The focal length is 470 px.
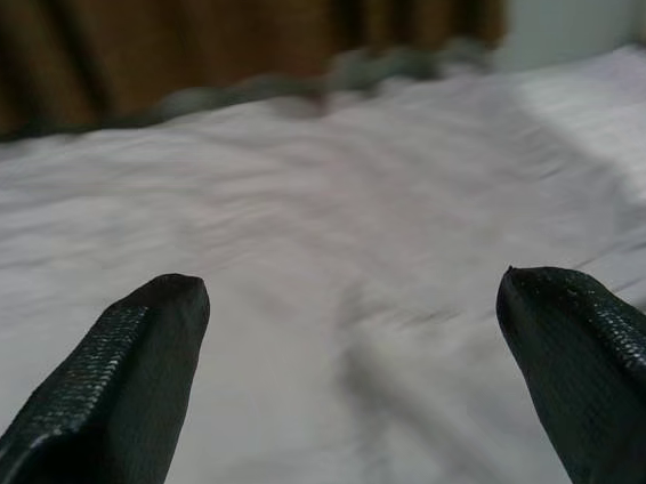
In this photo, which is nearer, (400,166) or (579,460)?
(579,460)

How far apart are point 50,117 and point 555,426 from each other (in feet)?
3.687

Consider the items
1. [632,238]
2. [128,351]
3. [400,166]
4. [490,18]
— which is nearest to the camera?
[128,351]

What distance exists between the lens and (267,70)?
1003 mm

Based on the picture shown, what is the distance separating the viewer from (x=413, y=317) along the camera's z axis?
0.424 meters

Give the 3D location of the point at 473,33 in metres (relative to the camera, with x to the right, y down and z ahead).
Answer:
(0.326, -0.453, 1.007)

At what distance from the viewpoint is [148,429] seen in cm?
7.0

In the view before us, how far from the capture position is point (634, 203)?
1.940 ft

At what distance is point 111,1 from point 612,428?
106.1 centimetres

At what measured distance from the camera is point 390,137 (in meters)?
0.892

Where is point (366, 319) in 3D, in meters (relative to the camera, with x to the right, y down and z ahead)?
(0.039, 0.068, 0.407)

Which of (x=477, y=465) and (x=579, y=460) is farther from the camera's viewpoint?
(x=477, y=465)

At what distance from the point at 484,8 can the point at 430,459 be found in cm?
92.0

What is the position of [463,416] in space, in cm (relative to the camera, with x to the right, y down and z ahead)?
(10.5, 13.0, 33.9)

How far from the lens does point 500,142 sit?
32.18 inches

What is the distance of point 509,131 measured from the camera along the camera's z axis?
83.7 centimetres

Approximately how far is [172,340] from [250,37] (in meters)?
1.002

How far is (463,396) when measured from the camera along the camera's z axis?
34.8 cm

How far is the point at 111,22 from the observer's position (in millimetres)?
898

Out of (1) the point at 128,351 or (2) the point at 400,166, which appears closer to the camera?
(1) the point at 128,351

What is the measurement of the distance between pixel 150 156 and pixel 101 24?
0.262 meters

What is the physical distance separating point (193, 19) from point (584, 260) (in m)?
0.831

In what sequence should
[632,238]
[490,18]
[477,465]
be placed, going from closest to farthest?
[477,465], [632,238], [490,18]
